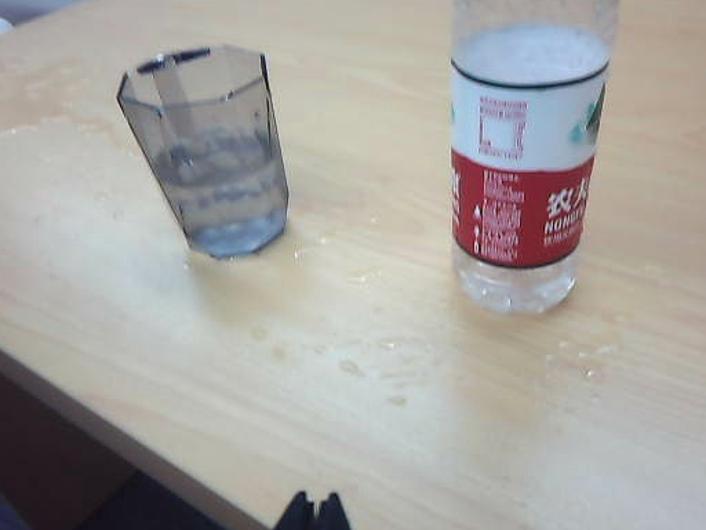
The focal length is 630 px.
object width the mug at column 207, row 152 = 7.3 cm.
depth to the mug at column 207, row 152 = 32.9 cm.
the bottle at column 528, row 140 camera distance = 24.4 cm.
